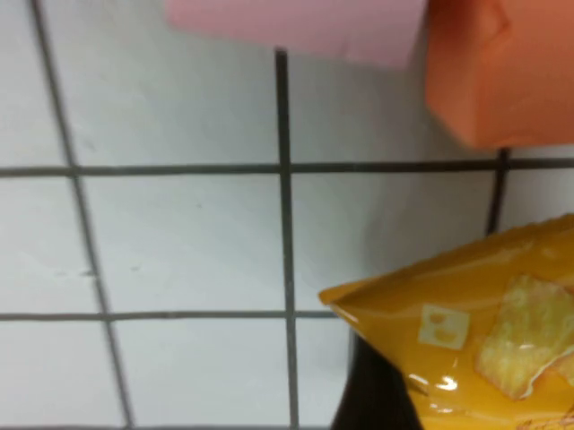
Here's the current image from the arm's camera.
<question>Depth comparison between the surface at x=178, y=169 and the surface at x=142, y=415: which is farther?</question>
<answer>The surface at x=142, y=415 is further.</answer>
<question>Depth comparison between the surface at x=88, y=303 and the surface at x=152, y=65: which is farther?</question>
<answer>The surface at x=88, y=303 is further.</answer>
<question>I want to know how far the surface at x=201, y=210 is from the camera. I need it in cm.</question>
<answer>Close to 13.4 cm.</answer>
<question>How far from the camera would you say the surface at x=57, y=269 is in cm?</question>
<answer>The depth is 14.1 cm.</answer>
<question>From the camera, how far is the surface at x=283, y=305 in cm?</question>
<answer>Roughly 14.6 cm.</answer>
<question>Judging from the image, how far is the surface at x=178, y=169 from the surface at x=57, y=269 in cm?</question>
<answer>About 4.4 cm.</answer>
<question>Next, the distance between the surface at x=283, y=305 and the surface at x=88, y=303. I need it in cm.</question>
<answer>They're about 5.2 cm apart.</answer>
